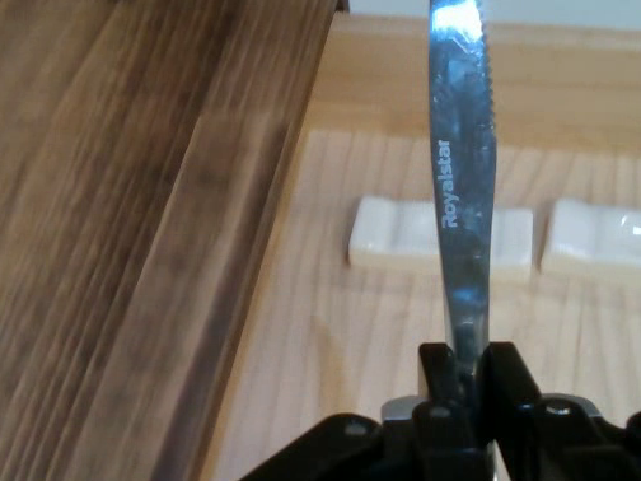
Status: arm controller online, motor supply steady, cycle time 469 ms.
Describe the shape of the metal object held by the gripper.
It is long, narrow and flat, with a serrated edge on one side.
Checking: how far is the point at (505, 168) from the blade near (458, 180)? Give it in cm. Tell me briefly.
Roughly 33.9 cm in a straight line.
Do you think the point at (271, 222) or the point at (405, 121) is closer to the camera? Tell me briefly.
The point at (271, 222) is nearer the lens.
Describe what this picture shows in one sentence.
A black gripper holds a shiny metal knife marked "Royalstar" above a light wooden surface with two white rests, beside a darker wooden surface.
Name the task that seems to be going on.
Picking up or placing a table knife
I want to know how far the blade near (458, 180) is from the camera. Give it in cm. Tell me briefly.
About 17.1 cm.
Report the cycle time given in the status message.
469 ms
